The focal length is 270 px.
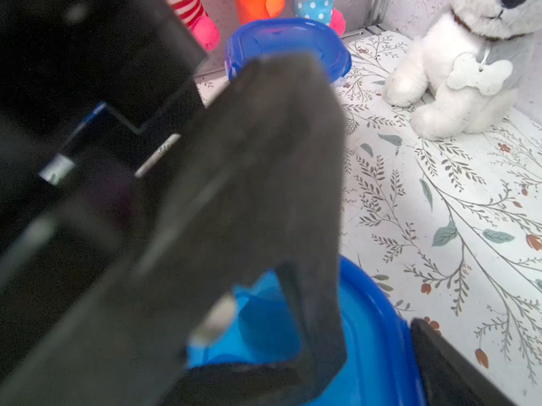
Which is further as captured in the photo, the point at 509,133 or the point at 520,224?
the point at 509,133

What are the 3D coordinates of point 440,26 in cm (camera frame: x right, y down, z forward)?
(19.0, -18.6, 28.3)

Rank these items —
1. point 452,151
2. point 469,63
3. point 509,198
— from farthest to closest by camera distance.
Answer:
point 452,151, point 509,198, point 469,63

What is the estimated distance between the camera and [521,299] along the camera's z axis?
23.7 centimetres

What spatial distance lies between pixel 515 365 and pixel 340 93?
0.336 metres

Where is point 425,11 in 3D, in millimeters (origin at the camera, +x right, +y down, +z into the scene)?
(285, -329, 463)

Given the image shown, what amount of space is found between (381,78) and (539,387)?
377 millimetres

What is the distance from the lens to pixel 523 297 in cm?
23.8

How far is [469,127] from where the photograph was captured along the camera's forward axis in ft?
1.084

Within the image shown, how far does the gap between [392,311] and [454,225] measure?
23.6cm

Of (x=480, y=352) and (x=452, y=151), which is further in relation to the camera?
(x=452, y=151)

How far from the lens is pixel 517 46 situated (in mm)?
252

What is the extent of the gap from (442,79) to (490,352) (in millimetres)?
258

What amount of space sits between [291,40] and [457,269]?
241 millimetres

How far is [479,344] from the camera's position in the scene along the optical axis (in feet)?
0.723

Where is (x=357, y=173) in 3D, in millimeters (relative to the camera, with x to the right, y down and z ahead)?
(102, -33, 312)

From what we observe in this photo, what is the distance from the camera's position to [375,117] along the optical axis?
0.365 meters

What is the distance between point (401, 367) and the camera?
8.6 centimetres

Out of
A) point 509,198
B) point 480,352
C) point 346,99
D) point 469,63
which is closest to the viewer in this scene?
point 480,352

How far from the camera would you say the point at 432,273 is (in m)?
0.251

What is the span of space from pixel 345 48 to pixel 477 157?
0.253m

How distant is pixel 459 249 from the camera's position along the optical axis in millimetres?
262

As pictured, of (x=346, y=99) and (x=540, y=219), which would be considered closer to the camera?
(x=540, y=219)
